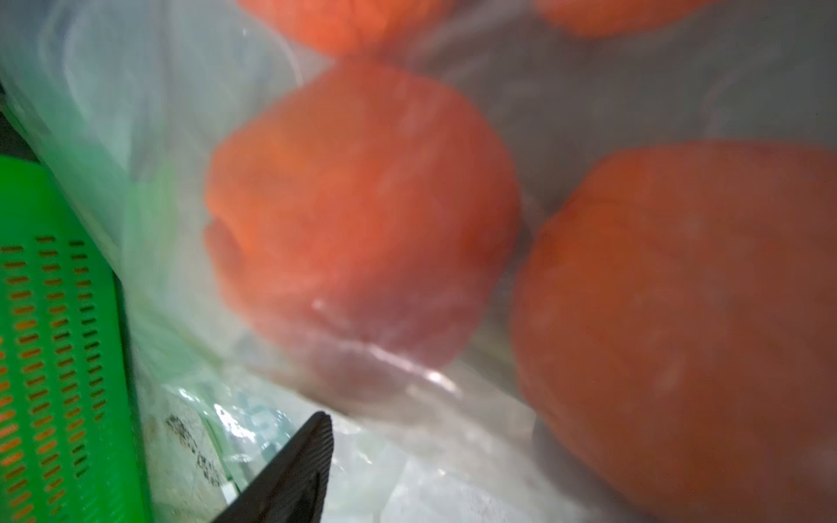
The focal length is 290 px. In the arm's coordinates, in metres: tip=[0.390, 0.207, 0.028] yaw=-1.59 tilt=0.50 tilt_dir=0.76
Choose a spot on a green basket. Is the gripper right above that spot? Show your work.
Green basket: pixel (79, 376)
Going straight down, the gripper lands at: (445, 392)
Offset right in the picture ≈ -0.211 m
Offset up in the picture ≈ -0.021 m, ignoring height (the point only appears above the landing spot because of the viewpoint)
Picture right, in the arm's axes = (cos(yaw), sin(yaw)) = (cos(-1.59), sin(-1.59)) = (-0.019, -1.000)
Picture up, in the arm's axes = (-sin(yaw), cos(yaw)) = (1.000, -0.019)
Move = offset right × picture right + offset up × picture up = -0.211 × (-0.019, -1.000) + (-0.021) × (1.000, -0.019) = (-0.017, 0.211) m
Goal = tip + move = (0.390, 0.207) + (-0.017, 0.211) = (0.373, 0.418) m
Distance to move = √((-0.017)² + 0.211²) = 0.212 m
Lined up (within 0.02 m)? 0.212 ≥ 0.02, so no
